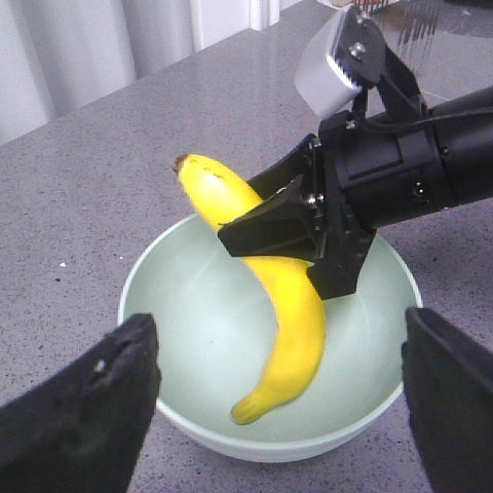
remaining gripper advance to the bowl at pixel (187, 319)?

23.1 centimeters.

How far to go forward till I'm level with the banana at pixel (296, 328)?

17.4 centimeters.

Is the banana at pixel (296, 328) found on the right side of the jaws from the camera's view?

Yes.

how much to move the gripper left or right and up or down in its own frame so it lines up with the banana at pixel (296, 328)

Right by 1.3 centimeters, then down by 9.7 centimeters.

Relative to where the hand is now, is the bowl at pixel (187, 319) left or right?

Left.

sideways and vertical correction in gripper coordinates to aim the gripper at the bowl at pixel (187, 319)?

Left by 6.5 centimeters, then down by 12.5 centimeters.

